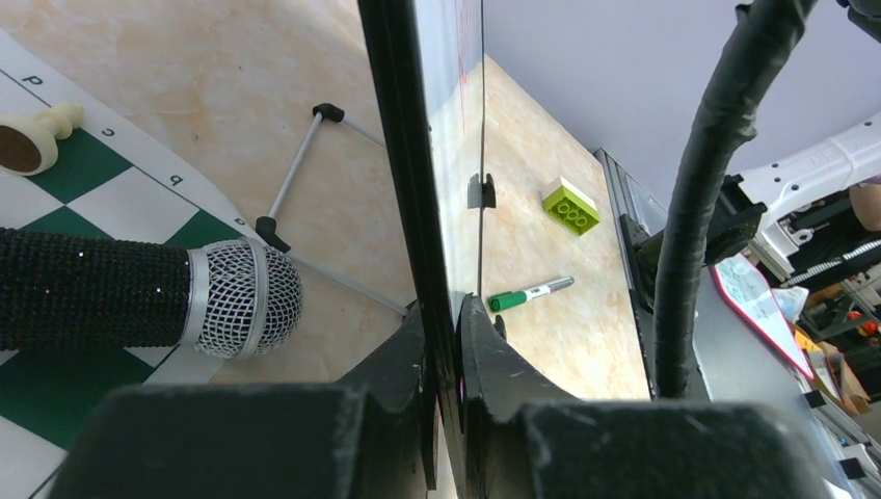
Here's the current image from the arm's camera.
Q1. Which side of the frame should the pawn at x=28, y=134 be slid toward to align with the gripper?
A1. right

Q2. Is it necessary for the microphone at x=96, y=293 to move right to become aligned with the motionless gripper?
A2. yes

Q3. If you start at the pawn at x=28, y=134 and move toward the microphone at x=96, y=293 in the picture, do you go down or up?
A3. down

